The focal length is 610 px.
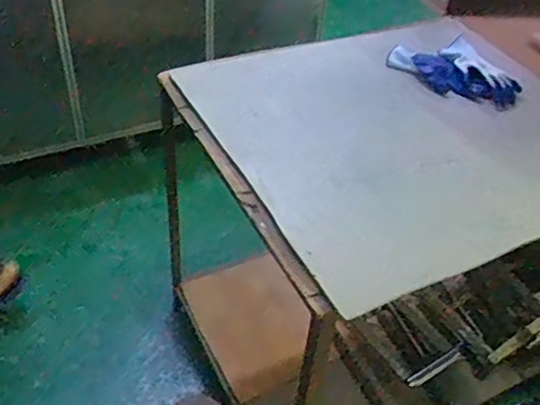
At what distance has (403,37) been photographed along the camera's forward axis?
1546 millimetres

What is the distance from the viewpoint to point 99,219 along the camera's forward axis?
1880 millimetres

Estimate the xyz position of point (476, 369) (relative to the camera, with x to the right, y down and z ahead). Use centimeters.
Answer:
(56.9, 46.0, 167.2)

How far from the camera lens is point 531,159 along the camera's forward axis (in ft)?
4.266

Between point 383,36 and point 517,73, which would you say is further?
point 383,36

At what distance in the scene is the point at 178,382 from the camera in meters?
1.715

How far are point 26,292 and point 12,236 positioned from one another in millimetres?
175

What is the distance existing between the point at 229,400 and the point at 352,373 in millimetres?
345

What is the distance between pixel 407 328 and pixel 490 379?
0.263 meters

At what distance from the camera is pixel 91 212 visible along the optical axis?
187.5 centimetres

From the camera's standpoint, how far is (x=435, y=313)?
1.757 meters

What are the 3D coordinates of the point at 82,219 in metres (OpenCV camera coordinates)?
(-0.573, 0.050, 1.871)

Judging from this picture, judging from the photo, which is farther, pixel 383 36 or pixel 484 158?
pixel 383 36

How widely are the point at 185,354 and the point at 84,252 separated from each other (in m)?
0.437

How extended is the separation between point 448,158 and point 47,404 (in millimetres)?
1190

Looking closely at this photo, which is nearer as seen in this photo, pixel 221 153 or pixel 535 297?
pixel 221 153

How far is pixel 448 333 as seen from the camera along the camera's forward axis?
1.701m

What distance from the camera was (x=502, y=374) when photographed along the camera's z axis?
5.491 ft

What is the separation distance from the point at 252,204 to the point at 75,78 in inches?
59.45

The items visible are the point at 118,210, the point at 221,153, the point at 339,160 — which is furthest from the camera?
the point at 118,210

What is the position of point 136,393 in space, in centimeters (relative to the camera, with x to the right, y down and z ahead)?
(-36.7, 52.4, 168.1)

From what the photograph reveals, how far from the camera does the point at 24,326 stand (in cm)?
171.0

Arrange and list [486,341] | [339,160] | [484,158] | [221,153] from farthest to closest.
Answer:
1. [486,341]
2. [339,160]
3. [484,158]
4. [221,153]
